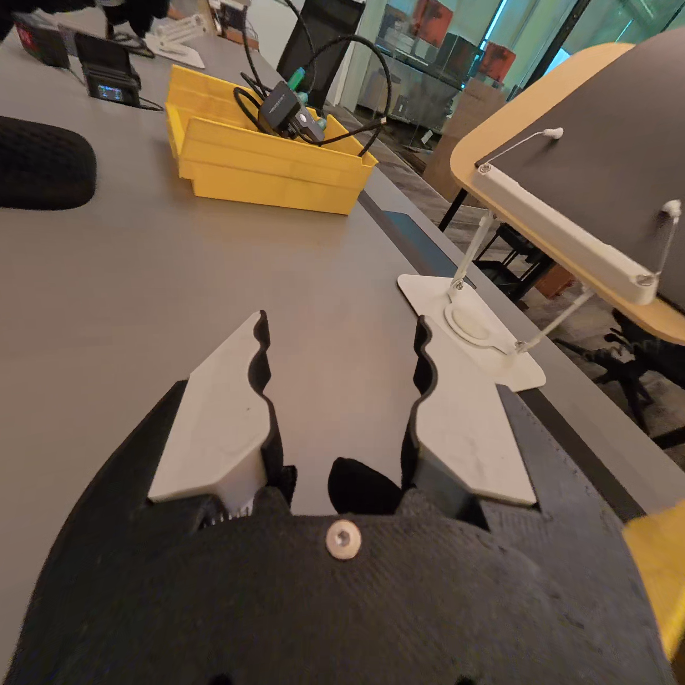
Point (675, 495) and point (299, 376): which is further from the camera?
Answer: Point (675, 495).
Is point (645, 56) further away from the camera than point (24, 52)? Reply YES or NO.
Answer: NO.
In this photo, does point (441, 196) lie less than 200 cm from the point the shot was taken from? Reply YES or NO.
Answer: NO.
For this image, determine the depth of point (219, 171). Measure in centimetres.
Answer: 39.7 cm.
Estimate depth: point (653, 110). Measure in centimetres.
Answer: 29.8 cm.
